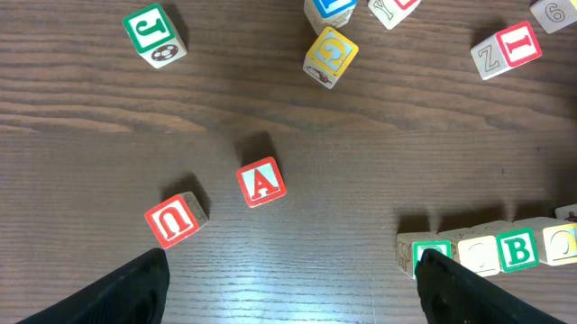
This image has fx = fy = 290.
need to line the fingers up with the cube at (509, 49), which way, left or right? Right.
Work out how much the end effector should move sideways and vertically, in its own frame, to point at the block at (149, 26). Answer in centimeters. Move 10.4 cm left and 6.8 cm up.
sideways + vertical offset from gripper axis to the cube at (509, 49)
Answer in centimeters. Move 17.0 cm right and 5.3 cm up.
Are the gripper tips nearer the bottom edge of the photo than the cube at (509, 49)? Yes.
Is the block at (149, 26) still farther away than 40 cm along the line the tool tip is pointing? No
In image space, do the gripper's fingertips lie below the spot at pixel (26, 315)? No.
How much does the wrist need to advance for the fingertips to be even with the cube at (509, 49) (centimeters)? 17.0 cm ahead.
